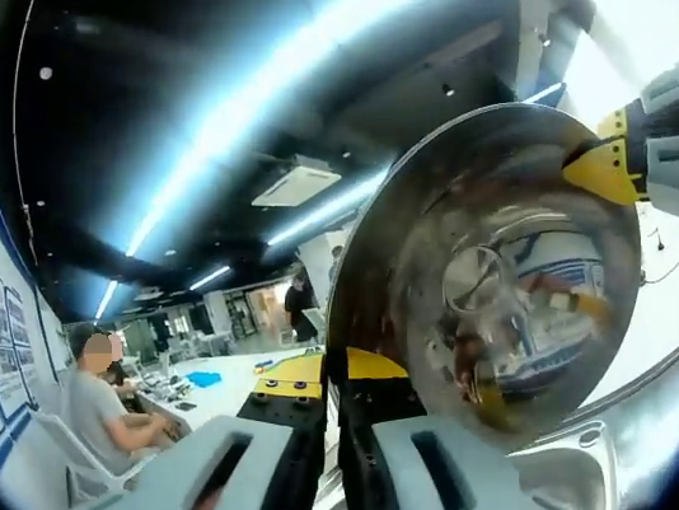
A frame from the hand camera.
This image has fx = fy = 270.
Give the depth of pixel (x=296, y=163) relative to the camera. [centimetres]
302.7 cm

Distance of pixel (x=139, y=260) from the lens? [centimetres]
394.2 cm

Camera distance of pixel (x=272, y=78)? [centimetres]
193.8 cm

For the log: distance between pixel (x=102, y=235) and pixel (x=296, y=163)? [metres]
3.137 m

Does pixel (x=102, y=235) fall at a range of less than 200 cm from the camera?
No

